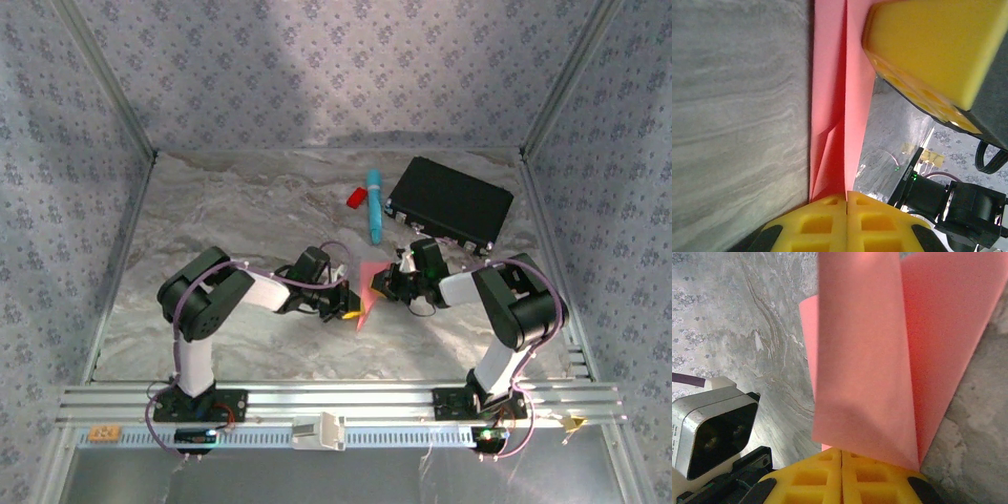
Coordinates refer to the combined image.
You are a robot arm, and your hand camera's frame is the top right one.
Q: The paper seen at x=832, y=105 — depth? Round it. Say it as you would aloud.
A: Seven centimetres
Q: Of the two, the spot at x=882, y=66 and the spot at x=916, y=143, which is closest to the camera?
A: The spot at x=882, y=66
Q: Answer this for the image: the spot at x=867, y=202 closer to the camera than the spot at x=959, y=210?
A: Yes
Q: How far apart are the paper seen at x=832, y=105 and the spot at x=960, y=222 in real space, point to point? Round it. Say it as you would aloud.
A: Thirty-three centimetres
